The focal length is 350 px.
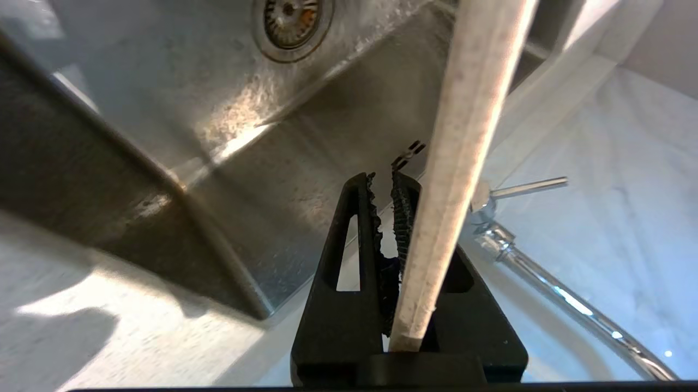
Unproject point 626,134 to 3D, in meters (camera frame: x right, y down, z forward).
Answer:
(0.419, -0.094, 0.516)

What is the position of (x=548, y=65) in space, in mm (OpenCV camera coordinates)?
(276, -181, 475)

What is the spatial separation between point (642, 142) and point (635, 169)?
50mm

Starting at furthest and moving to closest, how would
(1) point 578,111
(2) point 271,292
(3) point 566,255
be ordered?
(1) point 578,111
(3) point 566,255
(2) point 271,292

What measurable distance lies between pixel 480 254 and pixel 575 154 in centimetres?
21.9

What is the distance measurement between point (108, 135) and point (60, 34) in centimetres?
9.9

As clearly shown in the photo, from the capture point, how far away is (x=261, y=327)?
1.146 feet

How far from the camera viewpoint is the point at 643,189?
0.479 meters

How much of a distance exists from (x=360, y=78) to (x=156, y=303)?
1.262 ft

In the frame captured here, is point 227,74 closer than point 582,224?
Yes

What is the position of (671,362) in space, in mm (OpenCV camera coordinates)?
(370, 190, 393)

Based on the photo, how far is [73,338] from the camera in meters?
0.176

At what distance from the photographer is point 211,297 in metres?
0.283

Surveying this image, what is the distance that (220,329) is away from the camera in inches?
10.99

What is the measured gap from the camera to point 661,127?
514 millimetres

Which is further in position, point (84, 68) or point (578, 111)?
point (578, 111)

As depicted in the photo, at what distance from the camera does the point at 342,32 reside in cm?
47.5

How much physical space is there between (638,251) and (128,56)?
626mm

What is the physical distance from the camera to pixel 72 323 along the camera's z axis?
16.9cm

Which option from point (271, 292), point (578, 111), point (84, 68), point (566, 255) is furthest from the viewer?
point (578, 111)

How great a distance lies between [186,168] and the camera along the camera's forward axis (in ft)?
1.408

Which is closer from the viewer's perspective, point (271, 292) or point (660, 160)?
point (271, 292)

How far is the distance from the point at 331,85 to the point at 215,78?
0.158m
